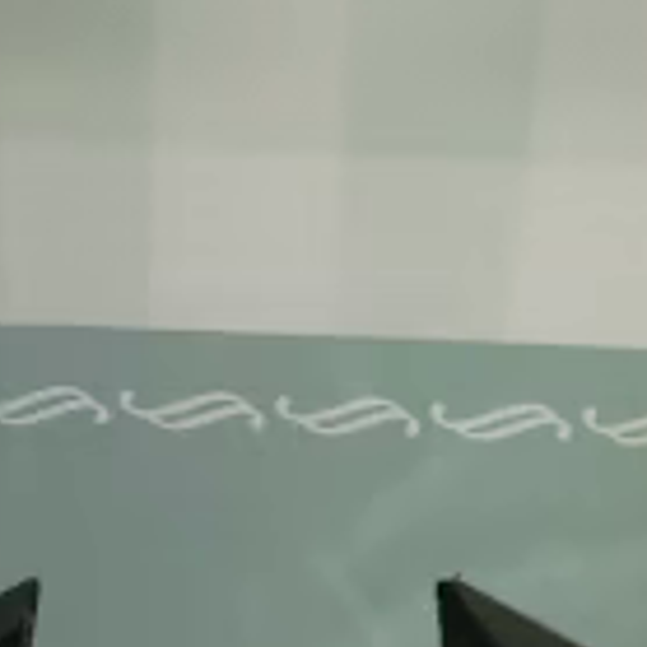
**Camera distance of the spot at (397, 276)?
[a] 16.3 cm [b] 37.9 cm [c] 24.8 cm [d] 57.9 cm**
c

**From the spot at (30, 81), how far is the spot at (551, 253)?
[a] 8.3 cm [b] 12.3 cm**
b

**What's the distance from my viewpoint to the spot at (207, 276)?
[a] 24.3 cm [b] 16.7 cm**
a

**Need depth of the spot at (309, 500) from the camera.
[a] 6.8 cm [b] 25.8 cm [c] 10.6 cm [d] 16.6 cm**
b

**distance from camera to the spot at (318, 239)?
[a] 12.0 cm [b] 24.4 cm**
b

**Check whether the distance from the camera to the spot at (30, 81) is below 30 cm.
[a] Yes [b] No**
a

